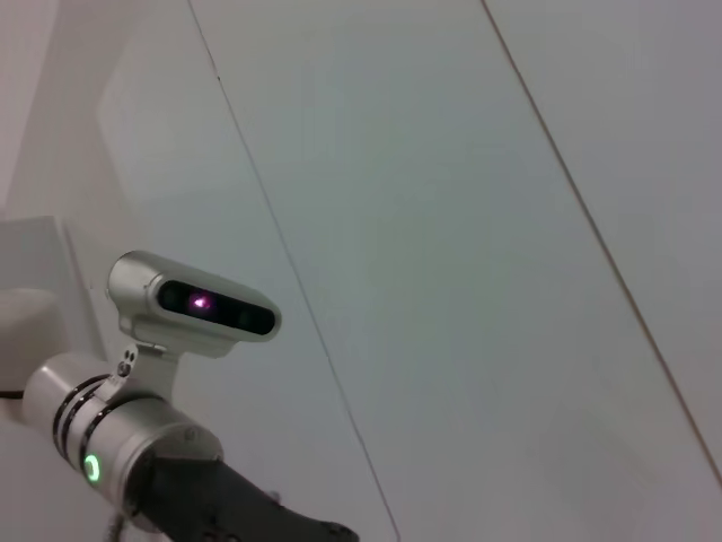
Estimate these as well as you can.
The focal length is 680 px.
Comparing how far the spot at pixel column 388, row 426 and the spot at pixel column 602, row 35 are from the camera, the nearer is the spot at pixel column 602, row 35.
Of the spot at pixel column 432, row 326 and the spot at pixel column 334, row 471, the lower depth value goes to the spot at pixel column 432, row 326.
The estimated depth of the spot at pixel column 266, row 475 from the camera is ninety-seven centimetres.
The distance between the lens and the spot at pixel column 288, row 309 is eighty-five centimetres.
